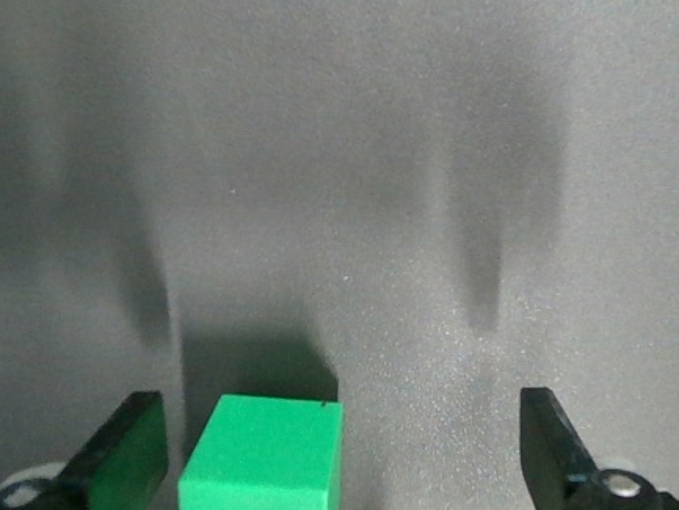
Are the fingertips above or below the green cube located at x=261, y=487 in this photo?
The fingertips appear above the green cube located at x=261, y=487 in the photo.
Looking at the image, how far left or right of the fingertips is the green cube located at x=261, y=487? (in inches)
Just about 0.7 inches left.
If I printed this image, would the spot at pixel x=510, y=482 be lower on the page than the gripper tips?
Yes.
